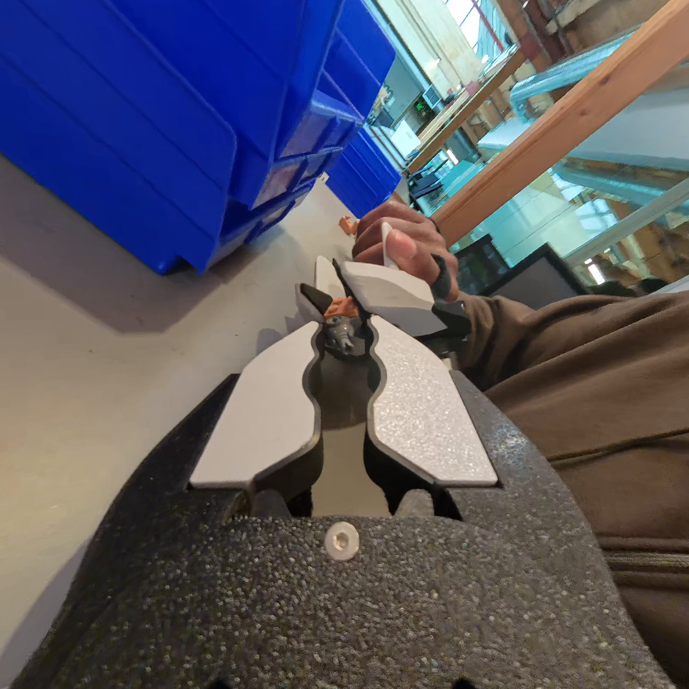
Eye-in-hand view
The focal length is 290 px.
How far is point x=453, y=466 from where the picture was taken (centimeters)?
6.6cm

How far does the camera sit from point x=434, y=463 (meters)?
0.067m

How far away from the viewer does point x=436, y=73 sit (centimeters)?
498.5cm

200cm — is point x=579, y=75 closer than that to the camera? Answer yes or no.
no

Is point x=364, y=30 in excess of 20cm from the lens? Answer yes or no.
yes

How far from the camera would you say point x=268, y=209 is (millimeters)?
211mm

